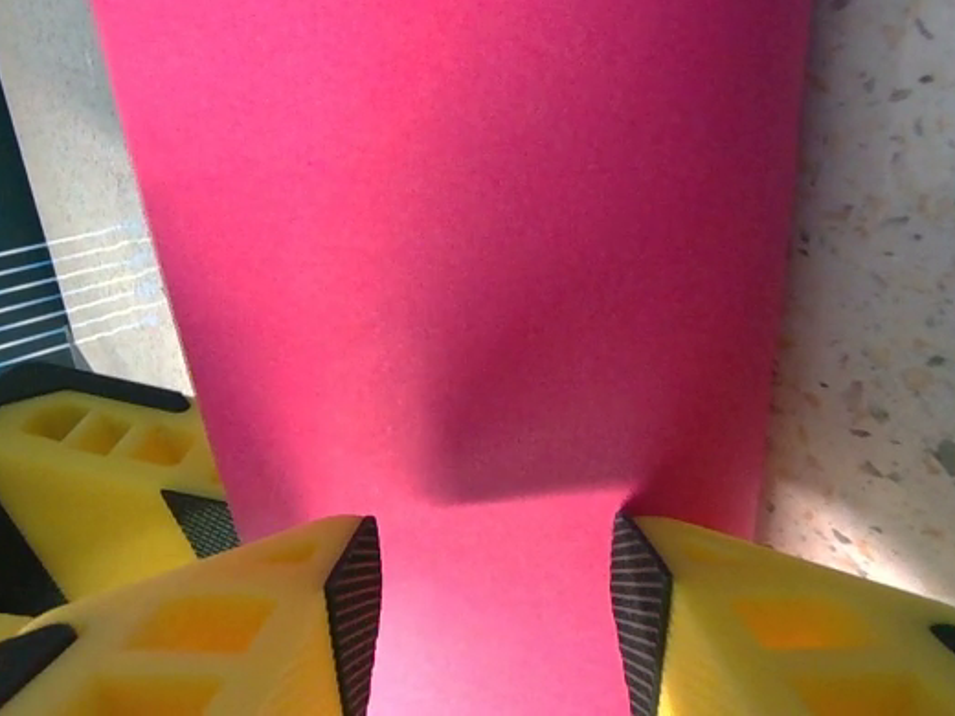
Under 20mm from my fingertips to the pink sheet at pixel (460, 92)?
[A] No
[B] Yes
A
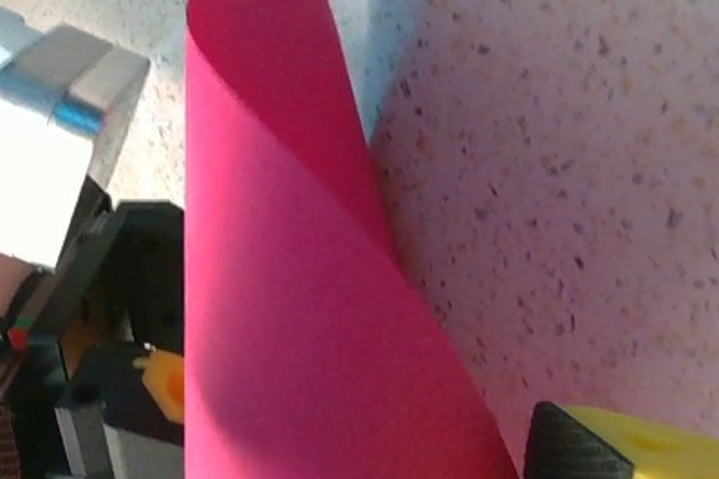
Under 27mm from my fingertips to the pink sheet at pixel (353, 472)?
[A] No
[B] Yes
B
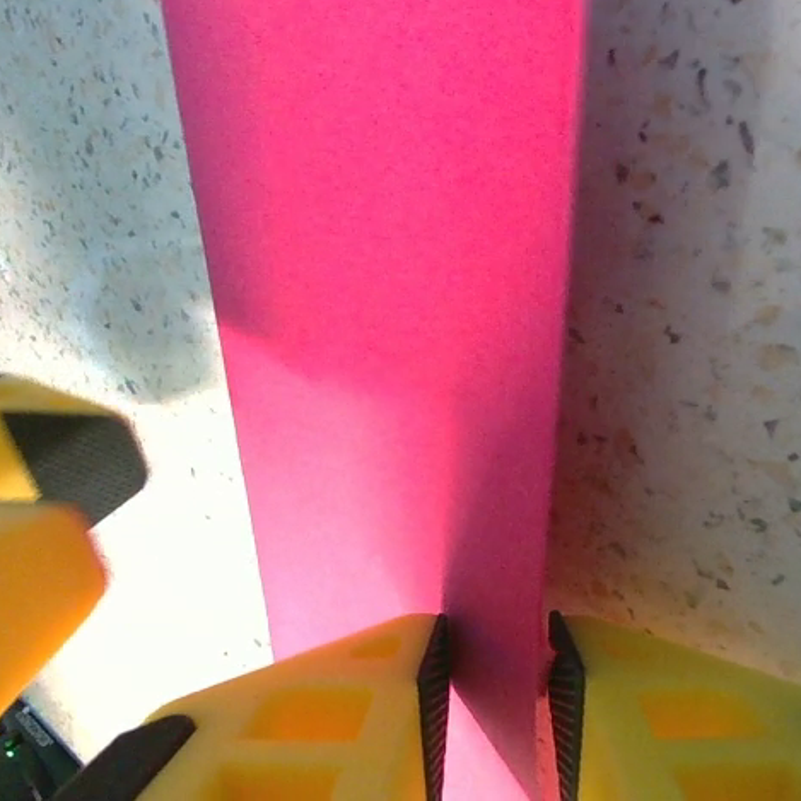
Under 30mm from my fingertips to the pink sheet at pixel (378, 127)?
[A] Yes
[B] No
B
